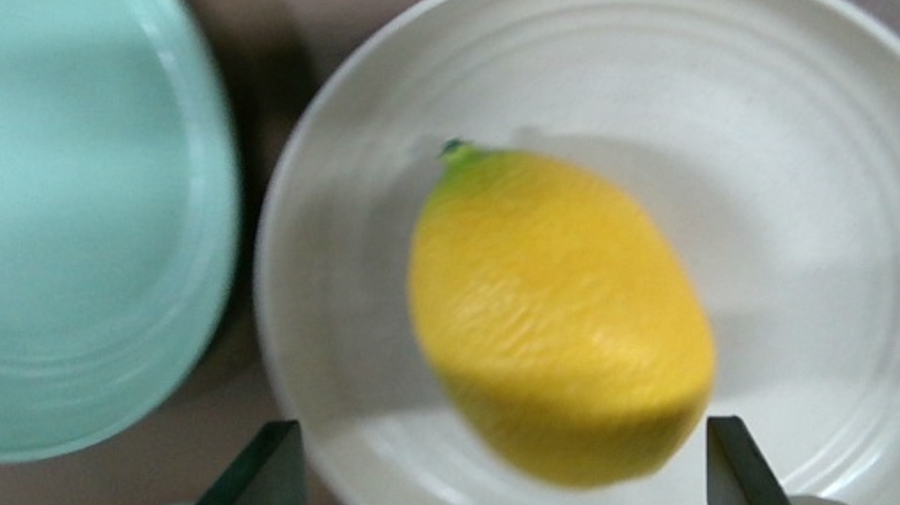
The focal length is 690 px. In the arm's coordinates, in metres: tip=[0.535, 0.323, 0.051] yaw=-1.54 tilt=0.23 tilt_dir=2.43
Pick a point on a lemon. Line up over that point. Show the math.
Lemon: pixel (560, 314)
Where the gripper would land: (506, 427)
Gap right in the picture ≈ 0.014 m
Gap up in the picture ≈ 0.033 m
Picture right, in the arm's axes = (cos(yaw), sin(yaw)) = (cos(-1.54), sin(-1.54)) = (0.031, -1.000)
Picture up, in the arm's axes = (-sin(yaw), cos(yaw)) = (1.000, 0.031)
Move = gap right × picture right + gap up × picture up = 0.014 × (0.031, -1.000) + 0.033 × (1.000, 0.031) = (0.033, -0.013) m
Goal = tip + move = (0.535, 0.323) + (0.033, -0.013) = (0.568, 0.310) m
Distance to move = √(0.033² + (-0.013)²) = 0.035 m
Lined up before the move (within 0.02 m)? 0.035 ≥ 0.02, so no
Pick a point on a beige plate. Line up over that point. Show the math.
Beige plate: pixel (865, 195)
Where the gripper would land: (506, 427)
Gap right in the picture ≈ 0.088 m
Gap up in the picture ≈ 0.047 m
Picture right, in the arm's axes = (cos(yaw), sin(yaw)) = (cos(-1.54), sin(-1.54)) = (0.031, -1.000)
Picture up, in the arm's axes = (-sin(yaw), cos(yaw)) = (1.000, 0.031)
Move = gap right × picture right + gap up × picture up = 0.088 × (0.031, -1.000) + 0.047 × (1.000, 0.031) = (0.050, -0.087) m
Goal = tip + move = (0.535, 0.323) + (0.050, -0.087) = (0.585, 0.236) m
Distance to move = √(0.050² + (-0.087)²) = 0.100 m
Lined up before the move (within 0.02 m)? 0.100 ≥ 0.02, so no
